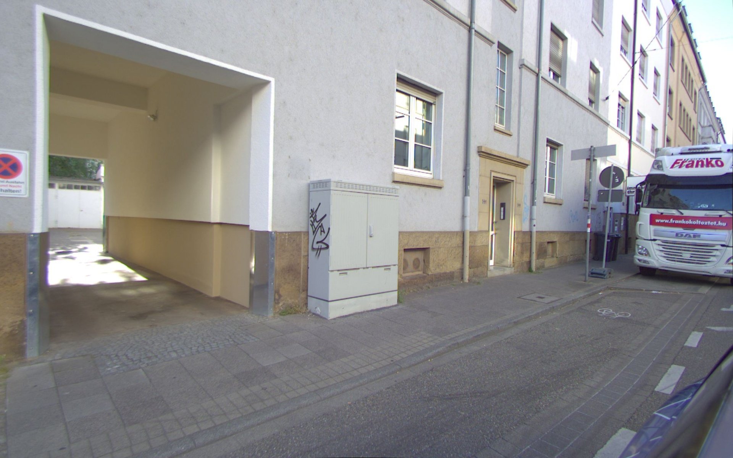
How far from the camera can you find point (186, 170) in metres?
7.03

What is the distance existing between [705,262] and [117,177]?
1648 cm

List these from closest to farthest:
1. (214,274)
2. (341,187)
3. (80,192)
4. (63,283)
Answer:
(341,187) < (214,274) < (63,283) < (80,192)

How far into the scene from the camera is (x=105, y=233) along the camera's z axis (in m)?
12.6

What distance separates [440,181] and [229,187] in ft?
13.2

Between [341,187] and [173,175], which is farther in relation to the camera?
[173,175]

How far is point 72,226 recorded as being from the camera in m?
24.0

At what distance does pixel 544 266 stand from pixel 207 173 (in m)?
9.68

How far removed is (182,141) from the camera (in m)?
7.22

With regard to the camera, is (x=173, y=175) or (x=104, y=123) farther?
(x=104, y=123)

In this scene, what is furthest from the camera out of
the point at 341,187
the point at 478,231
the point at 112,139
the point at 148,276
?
the point at 112,139

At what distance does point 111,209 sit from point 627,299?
14017mm

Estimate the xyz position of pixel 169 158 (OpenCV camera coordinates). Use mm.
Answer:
(-3957, -1318, 7791)

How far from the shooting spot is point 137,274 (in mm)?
8062

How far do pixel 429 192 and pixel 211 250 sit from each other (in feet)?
13.6

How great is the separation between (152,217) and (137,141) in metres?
2.16

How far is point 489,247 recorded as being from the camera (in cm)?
906

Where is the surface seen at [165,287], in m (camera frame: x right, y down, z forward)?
(-3.53, 1.09, 6.83)

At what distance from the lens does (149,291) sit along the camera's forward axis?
6381mm

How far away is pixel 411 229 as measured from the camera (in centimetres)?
711

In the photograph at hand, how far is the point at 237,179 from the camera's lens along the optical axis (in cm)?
579

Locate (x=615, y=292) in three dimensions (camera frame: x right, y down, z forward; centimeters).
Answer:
(547, 140, 815)

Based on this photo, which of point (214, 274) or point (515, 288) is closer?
point (214, 274)
